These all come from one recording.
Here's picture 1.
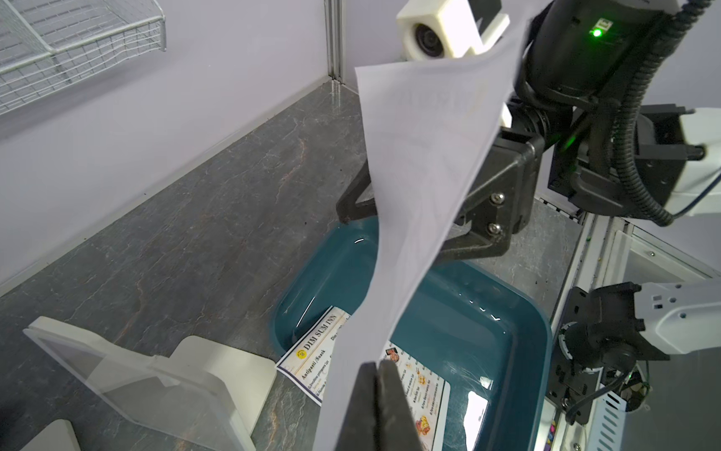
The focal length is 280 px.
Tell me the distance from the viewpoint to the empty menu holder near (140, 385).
26.1 centimeters.
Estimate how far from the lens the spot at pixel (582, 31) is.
That's 13.4 centimeters.
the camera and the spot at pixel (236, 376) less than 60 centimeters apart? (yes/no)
yes
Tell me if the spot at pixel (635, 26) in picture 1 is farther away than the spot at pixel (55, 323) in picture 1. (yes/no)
no
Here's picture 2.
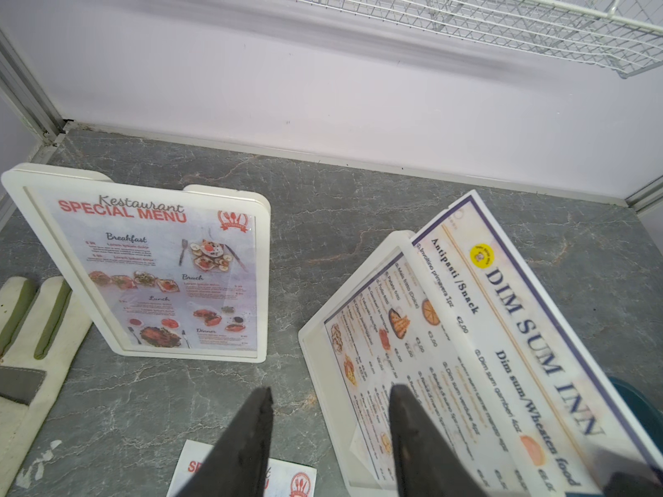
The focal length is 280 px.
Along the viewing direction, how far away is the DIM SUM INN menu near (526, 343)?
I'd estimate 14.5 centimeters.
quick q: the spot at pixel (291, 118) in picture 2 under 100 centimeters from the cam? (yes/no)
yes
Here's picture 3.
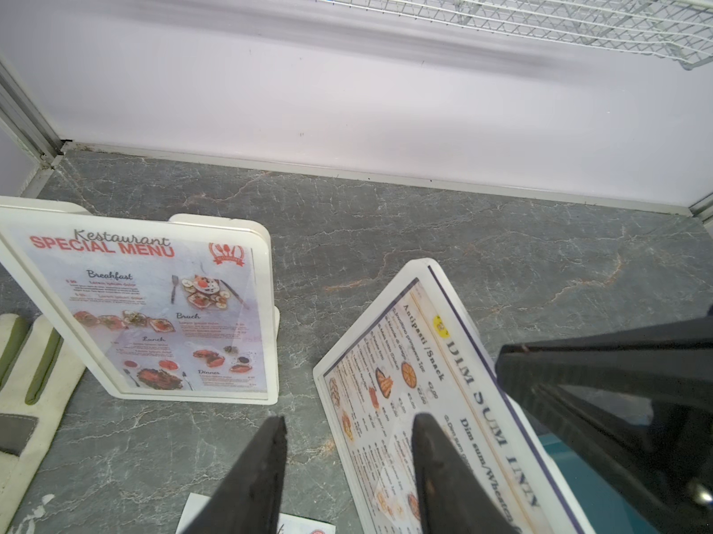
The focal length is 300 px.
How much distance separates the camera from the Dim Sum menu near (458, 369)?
16.8 centimeters or so.
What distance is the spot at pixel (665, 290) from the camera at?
Somewhere near 50.7 centimeters.
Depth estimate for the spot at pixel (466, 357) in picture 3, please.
It's about 16.3 centimeters away.
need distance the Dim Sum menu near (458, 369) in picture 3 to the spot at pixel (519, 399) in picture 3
They're about 3.6 centimeters apart.
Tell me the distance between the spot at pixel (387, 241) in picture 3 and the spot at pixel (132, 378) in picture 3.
My estimate is 34.4 centimeters.
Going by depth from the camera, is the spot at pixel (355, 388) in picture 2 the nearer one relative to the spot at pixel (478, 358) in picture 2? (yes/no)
no
